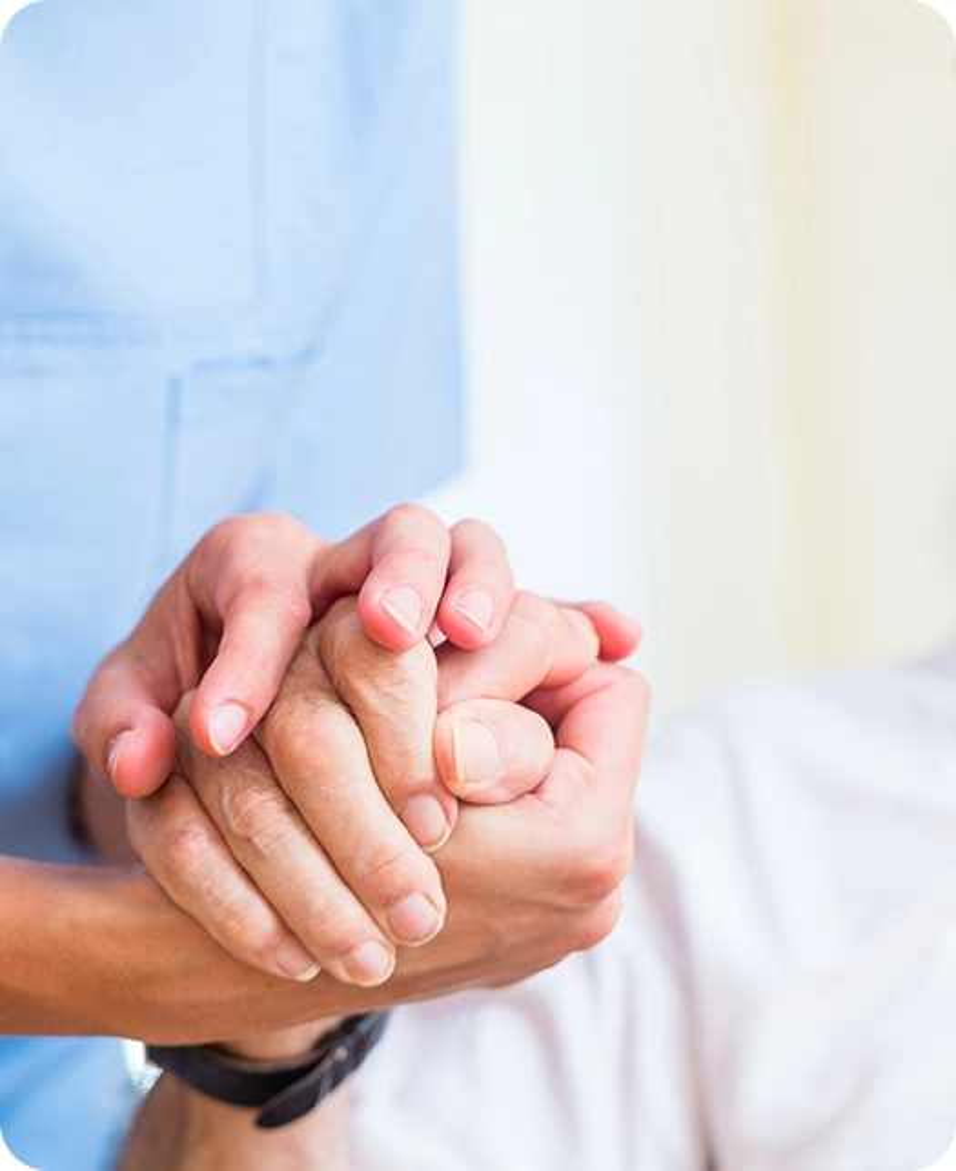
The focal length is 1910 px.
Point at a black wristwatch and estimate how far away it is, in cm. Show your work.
Location: (275, 1077)
Edges: (153, 1064), (374, 1048)
Apparent span = √((374 − 153)² + (1064 − 1048)²) = 222 px
Real span ≈ 6.2 cm
Depth = focal length × real span ÷ apparent span = 1910 × 6.2 ÷ 222 = 53.3 cm
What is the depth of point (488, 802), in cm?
46.1
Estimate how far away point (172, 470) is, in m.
0.612
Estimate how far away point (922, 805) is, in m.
0.649
